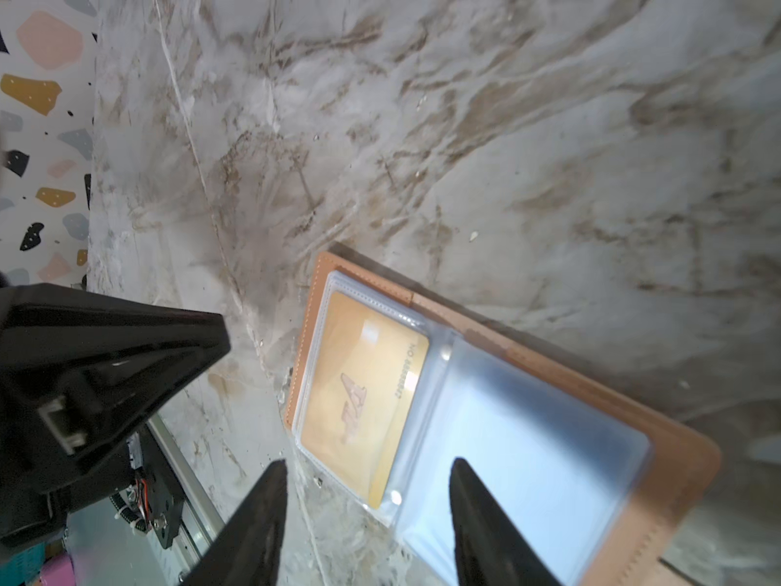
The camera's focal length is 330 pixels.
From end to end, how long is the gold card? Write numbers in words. nine centimetres
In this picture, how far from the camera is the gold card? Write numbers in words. sixteen centimetres
